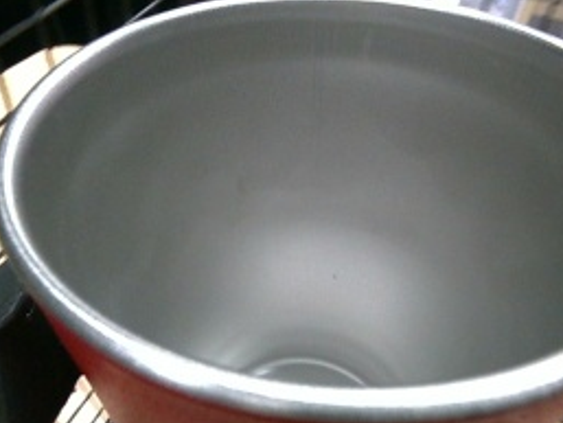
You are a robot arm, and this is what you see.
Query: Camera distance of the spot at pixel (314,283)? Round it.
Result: The spot at pixel (314,283) is at a depth of 5 inches.
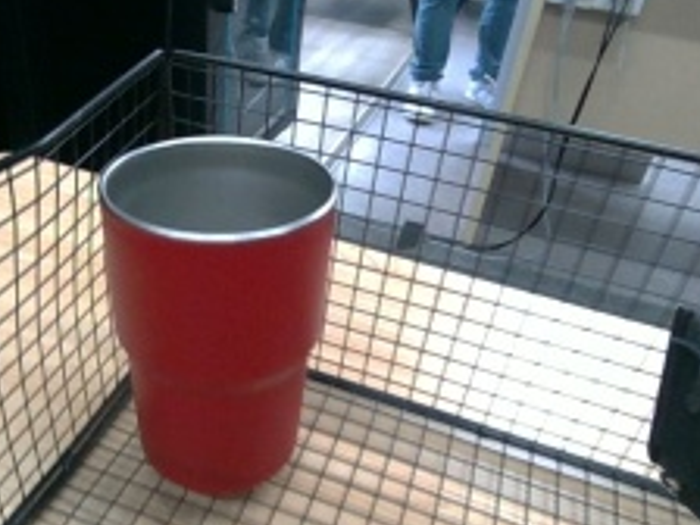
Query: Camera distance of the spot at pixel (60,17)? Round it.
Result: The spot at pixel (60,17) is at a depth of 51 inches.
